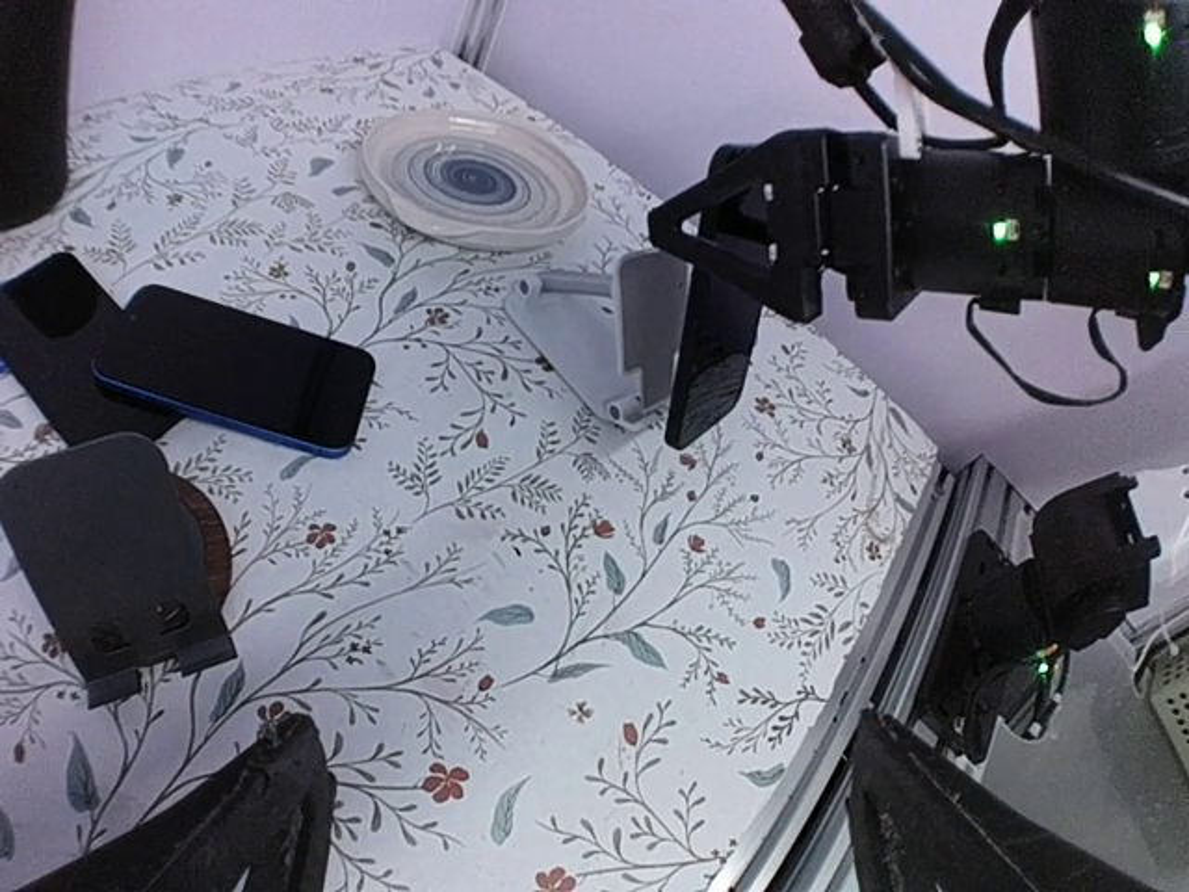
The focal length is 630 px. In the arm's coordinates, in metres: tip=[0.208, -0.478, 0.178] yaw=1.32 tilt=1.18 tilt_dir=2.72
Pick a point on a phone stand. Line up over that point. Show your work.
Phone stand: pixel (104, 539)
Where the gripper would land: (428, 822)
Gap right in the picture ≈ -0.137 m
Gap up in the picture ≈ 0.064 m
Picture right, in the arm's axes = (cos(yaw), sin(yaw)) = (cos(1.32), sin(1.32)) = (0.248, 0.969)
Picture up, in the arm's axes = (-sin(yaw), cos(yaw)) = (-0.969, 0.248)
Move = gap right · picture right + gap up · picture up = -0.137 · (0.248, 0.969) + 0.064 · (-0.969, 0.248) = (-0.096, -0.117) m
New position = tip + move = (0.208, -0.478) + (-0.096, -0.117) = (0.112, -0.595) m
Distance to move = √((-0.096)² + (-0.117)²) = 0.151 m
Lined up before moving (within 0.02 m)? 0.151 ≥ 0.02, so no
